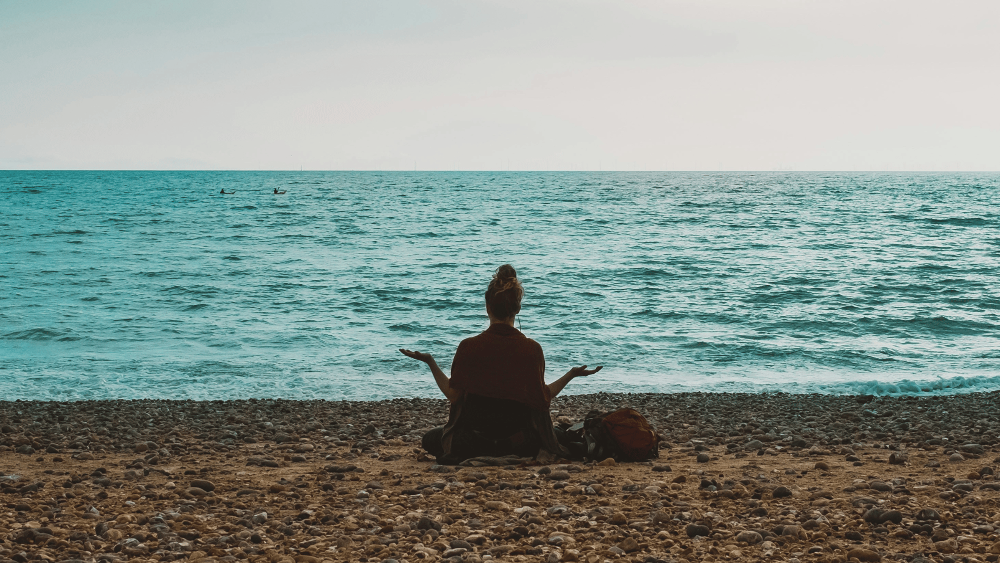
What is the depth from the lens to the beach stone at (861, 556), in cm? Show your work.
Edges: (847, 552), (880, 557)
Actual size across the view ~ 17.8 cm
Apparent size = sqrt((880 - 847)**2 + (557 - 552)**2) = 33 px
Focal length ~ 700 px
Distance = focal length * actual size / apparent size = 700 * 17.8 / 33 = 377.6 cm
